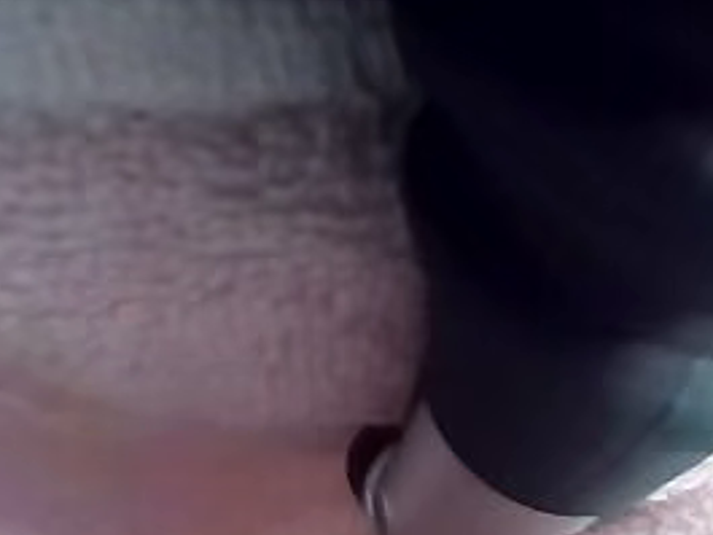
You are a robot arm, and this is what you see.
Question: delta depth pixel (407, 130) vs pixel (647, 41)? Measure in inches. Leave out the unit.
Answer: 1.0

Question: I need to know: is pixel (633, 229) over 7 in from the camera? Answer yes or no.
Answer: No.

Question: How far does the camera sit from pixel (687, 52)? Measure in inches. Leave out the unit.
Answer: 2.7

